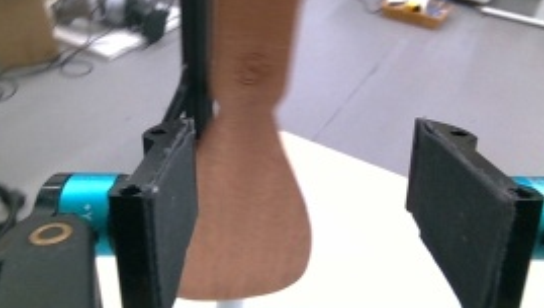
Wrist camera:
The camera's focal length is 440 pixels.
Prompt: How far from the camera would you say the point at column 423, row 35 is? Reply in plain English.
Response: I'd estimate 8.7 ft.

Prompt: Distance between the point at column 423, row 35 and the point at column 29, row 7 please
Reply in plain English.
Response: 7.0 ft or so.

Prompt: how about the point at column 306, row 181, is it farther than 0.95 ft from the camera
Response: yes

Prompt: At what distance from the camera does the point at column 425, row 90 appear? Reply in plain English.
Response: The camera is 7.0 ft from the point at column 425, row 90.

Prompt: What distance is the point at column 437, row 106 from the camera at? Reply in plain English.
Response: 6.6 ft or so.

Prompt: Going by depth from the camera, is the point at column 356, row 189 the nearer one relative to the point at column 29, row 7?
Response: yes

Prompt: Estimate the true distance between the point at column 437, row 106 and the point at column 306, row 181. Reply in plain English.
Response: Looks like 5.2 ft.

